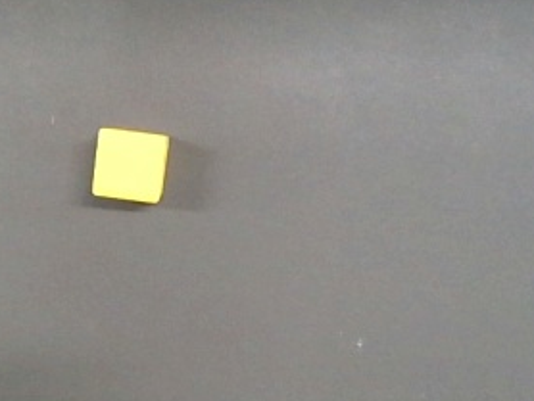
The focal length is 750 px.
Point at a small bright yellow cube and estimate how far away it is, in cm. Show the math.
Location: (131, 160)
Edges: (94, 160), (164, 170)
Size in the image = sqrt((164 - 94)**2 + (170 - 160)**2) = 71 px
True size ~ 5.2 cm
Depth = focal length * true size / size in the image = 750 * 5.2 / 71 = 54.9 cm
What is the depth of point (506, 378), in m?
0.601
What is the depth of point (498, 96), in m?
0.580
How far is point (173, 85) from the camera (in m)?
0.589
